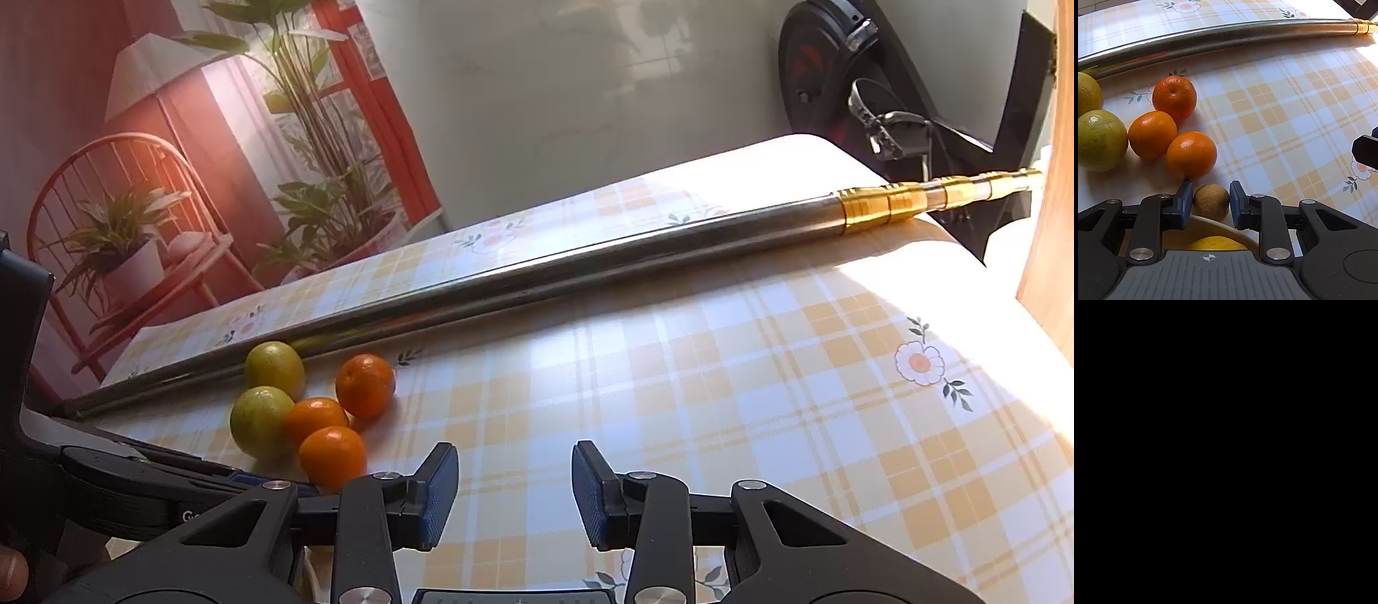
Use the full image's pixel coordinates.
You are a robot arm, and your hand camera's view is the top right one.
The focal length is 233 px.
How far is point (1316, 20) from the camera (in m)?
0.279
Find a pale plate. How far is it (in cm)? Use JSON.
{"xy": [1214, 222], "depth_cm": 13.8}
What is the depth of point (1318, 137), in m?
0.219
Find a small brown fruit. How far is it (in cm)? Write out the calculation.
Position in the image: (1211, 202)
Edge pixels: (1207, 218), (1217, 184)
Size in pixels = √((1217 - 1207)² + (218 - 184)²) = 35 px
True size ≈ 2.3 cm
Depth = focal length · true size / size in pixels = 233 · 2.3 / 35 = 15.3 cm
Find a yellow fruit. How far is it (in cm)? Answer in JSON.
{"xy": [1216, 243], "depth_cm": 12.4}
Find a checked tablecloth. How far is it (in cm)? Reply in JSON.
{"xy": [1292, 112], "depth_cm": 23.0}
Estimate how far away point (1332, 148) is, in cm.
21.4
